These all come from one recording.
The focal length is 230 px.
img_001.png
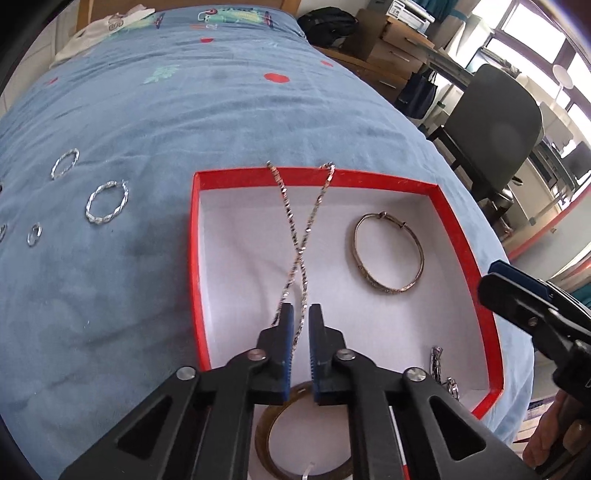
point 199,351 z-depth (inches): 3.1
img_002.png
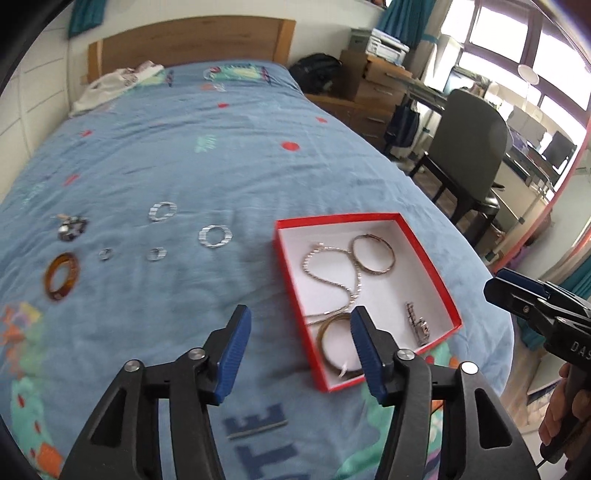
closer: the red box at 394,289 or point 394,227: red box at 394,289
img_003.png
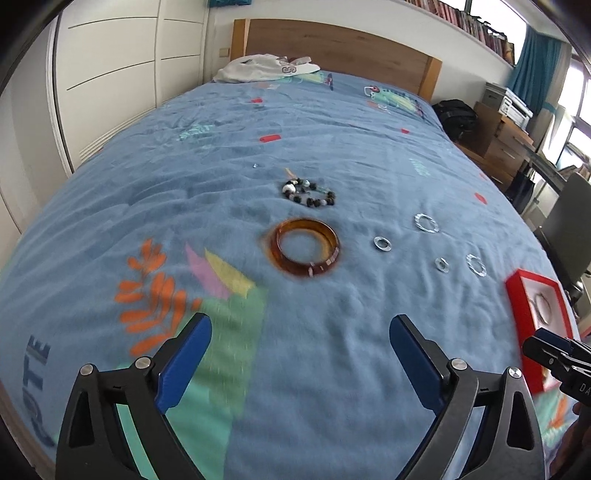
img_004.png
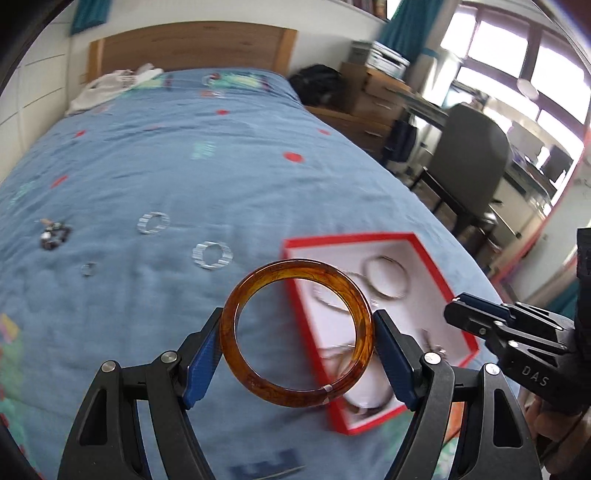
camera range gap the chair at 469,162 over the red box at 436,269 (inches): 18.6
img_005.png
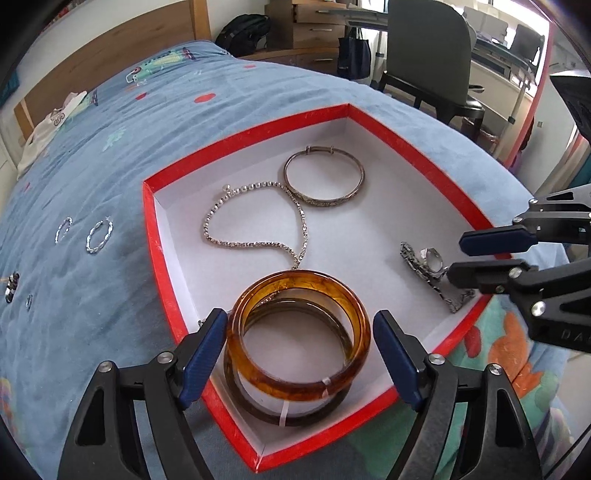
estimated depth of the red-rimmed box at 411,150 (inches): 6.3
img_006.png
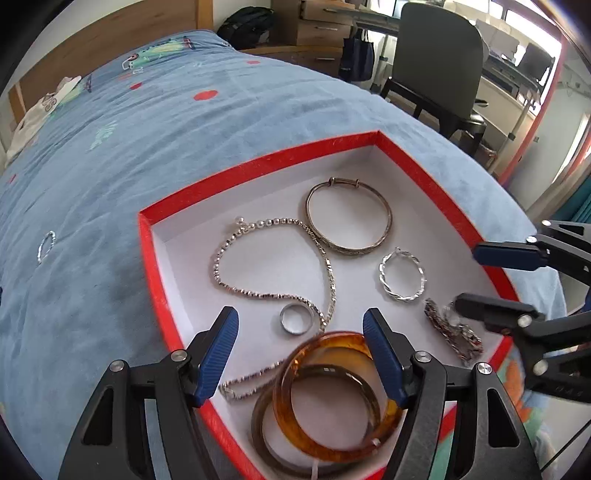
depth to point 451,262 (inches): 6.2
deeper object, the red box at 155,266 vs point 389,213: point 389,213
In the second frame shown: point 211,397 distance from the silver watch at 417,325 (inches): 10.9
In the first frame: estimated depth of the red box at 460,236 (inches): 6.4
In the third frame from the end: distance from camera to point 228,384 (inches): 6.5
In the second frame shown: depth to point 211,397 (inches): 2.4
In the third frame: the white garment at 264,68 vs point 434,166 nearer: point 434,166
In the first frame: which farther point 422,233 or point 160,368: point 422,233
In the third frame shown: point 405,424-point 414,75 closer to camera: point 405,424
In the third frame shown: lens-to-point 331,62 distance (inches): 46.5
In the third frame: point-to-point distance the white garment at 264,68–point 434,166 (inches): 42.6
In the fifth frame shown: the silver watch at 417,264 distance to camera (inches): 5.7
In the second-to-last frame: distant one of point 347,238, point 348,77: point 348,77
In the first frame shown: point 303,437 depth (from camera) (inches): 3.9
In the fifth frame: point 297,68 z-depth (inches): 19.2
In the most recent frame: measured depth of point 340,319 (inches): 5.3
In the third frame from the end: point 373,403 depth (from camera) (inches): 7.1
